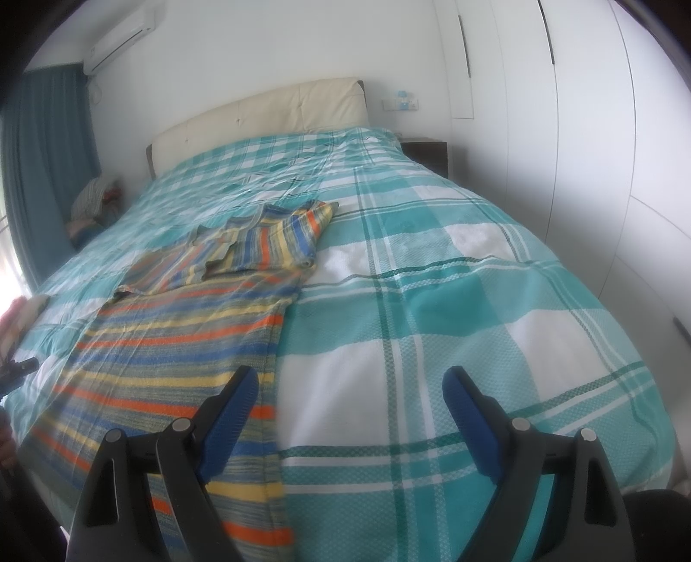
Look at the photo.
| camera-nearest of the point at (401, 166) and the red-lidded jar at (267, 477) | no red-lidded jar in this image |
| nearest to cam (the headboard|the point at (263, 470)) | the point at (263, 470) |
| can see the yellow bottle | no |
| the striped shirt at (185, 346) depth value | 0.203 meters |
